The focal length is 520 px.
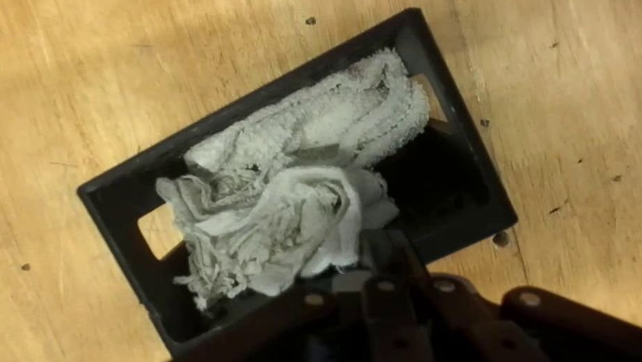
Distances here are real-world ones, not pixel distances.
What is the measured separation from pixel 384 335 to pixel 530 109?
0.24 meters

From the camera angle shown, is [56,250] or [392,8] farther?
[56,250]

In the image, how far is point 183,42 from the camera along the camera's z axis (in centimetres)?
30.3

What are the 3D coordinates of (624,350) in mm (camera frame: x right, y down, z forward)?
(60, 33, 105)

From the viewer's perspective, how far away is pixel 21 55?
1.016 ft

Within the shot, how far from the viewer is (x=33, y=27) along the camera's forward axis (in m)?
0.31

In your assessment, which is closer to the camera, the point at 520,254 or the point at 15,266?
the point at 520,254

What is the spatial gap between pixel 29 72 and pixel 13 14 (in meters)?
0.04

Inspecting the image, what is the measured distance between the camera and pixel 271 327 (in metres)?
0.11

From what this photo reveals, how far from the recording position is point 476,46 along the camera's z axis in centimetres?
29.4

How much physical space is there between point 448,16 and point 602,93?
0.10m

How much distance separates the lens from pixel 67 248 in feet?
1.08

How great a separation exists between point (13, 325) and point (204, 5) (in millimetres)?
251

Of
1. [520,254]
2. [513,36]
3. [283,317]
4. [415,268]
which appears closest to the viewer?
[283,317]

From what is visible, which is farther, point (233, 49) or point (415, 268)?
point (233, 49)

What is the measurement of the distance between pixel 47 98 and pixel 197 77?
0.10 meters

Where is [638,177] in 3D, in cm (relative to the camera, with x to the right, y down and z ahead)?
(17.8, -0.2, 30.2)

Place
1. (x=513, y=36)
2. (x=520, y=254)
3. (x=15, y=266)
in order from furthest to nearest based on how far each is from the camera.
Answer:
(x=15, y=266) → (x=520, y=254) → (x=513, y=36)

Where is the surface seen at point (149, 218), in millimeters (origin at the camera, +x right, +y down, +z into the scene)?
(-109, 24, 322)

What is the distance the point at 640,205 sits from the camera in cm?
30.5

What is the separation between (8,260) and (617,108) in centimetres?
38.7

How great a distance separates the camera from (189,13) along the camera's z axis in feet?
0.98

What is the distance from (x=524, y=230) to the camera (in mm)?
311
